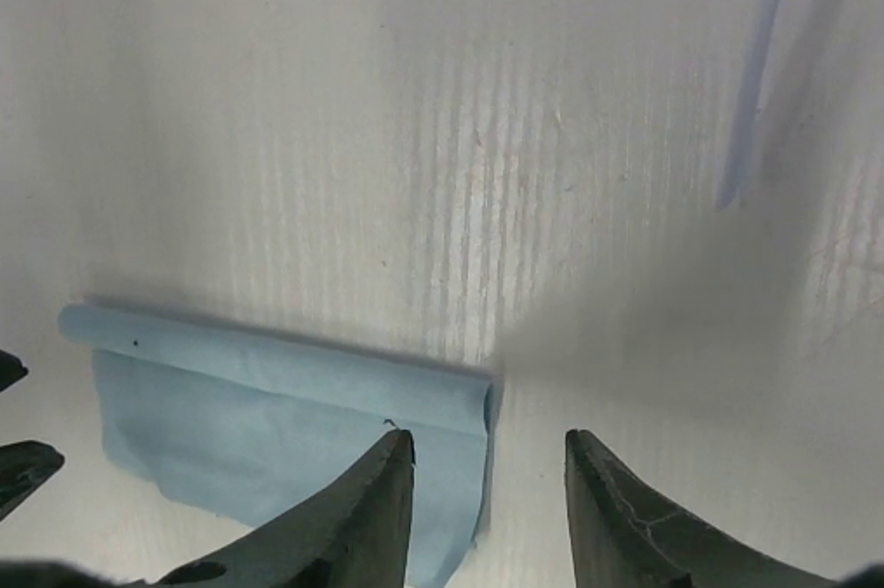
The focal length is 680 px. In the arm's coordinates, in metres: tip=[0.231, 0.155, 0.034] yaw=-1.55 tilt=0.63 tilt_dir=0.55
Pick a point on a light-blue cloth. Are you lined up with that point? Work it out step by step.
Light-blue cloth: pixel (237, 420)
Spot straight below the gripper: (523, 400)
Offset right in the picture ~ -0.090 m
Offset up in the picture ~ -0.020 m
Picture right, in the arm's axes = (cos(yaw), sin(yaw)) = (cos(-1.55), sin(-1.55)) = (0.021, -1.000)
Picture up, in the arm's axes = (-sin(yaw), cos(yaw)) = (1.000, 0.021)
Move = offset right * picture right + offset up * picture up = -0.090 * (0.021, -1.000) + (-0.020) * (1.000, 0.021) = (-0.022, 0.090) m
Target = tip + move = (0.231, 0.155) + (-0.022, 0.090) = (0.209, 0.245) m
Length of the move = sqrt((-0.022)**2 + 0.090**2) = 0.093 m
Lined up (within 0.02 m)? 0.093 >= 0.02, so no
